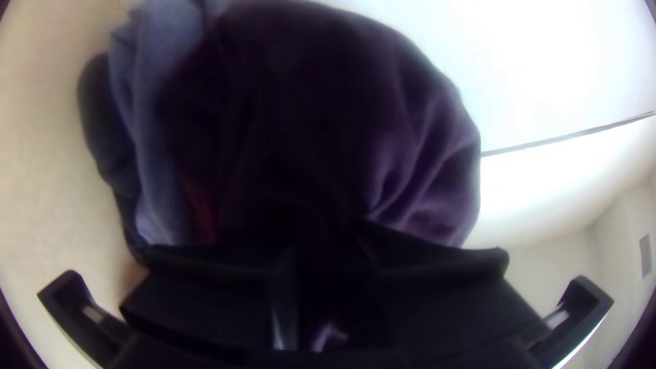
Between the surface at (510, 171) and the surface at (491, 22), which is at greater depth?
[A] the surface at (491, 22) [B] the surface at (510, 171)
B
Judging by depth only, is the surface at (363, 14) nearer to the viewer than the surface at (257, 169)?
[A] Yes [B] No
B
Farther one, the surface at (517, 257) or the surface at (251, 171)?
[A] the surface at (251, 171) [B] the surface at (517, 257)
B
Checking: how far is the surface at (257, 169) from the surface at (517, 257)?
[A] 144.4 centimeters [B] 74.2 centimeters
A
